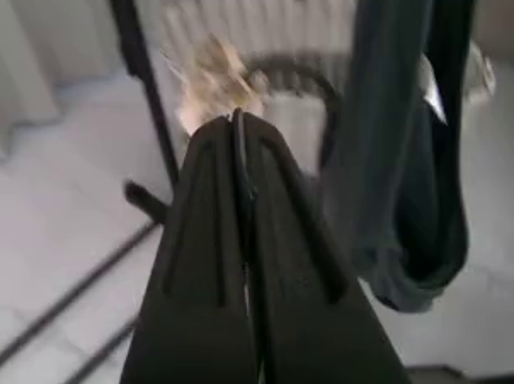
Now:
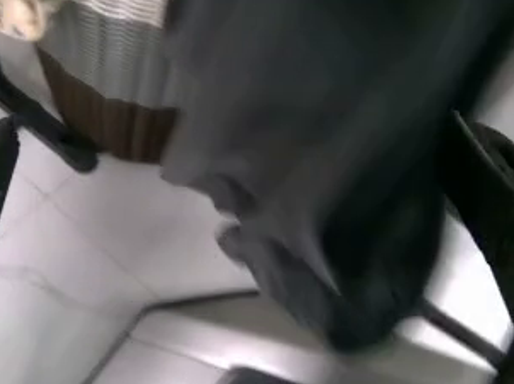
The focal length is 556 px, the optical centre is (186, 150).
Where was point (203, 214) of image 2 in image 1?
hidden
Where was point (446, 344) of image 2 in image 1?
out of view
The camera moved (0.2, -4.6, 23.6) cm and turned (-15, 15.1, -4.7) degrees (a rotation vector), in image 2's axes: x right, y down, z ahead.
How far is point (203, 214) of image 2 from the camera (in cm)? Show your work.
Match in image 1: hidden, so can't triangulate
Estimated depth ≈ 84.8 cm
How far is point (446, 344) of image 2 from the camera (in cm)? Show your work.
Match in image 1: out of view, so can't triangulate
Estimated depth ≈ 57.3 cm
